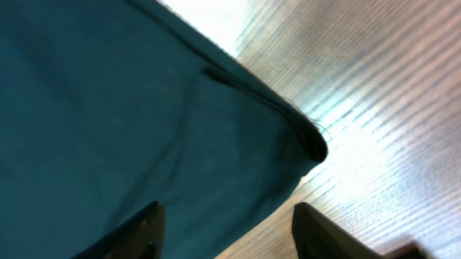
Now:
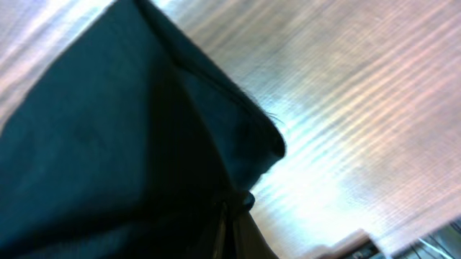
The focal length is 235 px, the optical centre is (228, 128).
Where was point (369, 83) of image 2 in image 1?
[375, 73]
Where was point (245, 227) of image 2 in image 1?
on the gripper
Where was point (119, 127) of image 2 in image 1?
[144, 129]
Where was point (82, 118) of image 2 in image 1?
[118, 123]
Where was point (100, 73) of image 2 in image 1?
[125, 88]
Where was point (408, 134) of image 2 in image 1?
[443, 125]
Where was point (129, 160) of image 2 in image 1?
[154, 155]
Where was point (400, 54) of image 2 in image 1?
[408, 36]
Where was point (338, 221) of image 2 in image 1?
[368, 223]
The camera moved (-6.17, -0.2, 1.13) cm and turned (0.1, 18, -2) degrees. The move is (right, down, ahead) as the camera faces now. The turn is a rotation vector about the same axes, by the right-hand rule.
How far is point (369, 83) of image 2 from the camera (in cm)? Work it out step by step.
Match in image 1: (375, 73)
Lens distortion: small
Without the rotation = (375, 73) rotated by (-0.1, -18, 2) degrees = (288, 84)
Shift in x = 288 - 369 = -81 px
Pixels from centre = 288 - 228 = 60 px
Depth = (focal length * move right - pixels from centre * move ahead) / shift = (235 * (-6.17) - 60 * 1.13) / (-81) = (-1449.95 - 67.8) / (-81) = -1517.75 / (-81) = 18.7 cm
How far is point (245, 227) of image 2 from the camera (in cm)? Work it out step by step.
Match in image 1: it moves with the camera, so can't triangulate
Estimated depth: about 6.8 cm
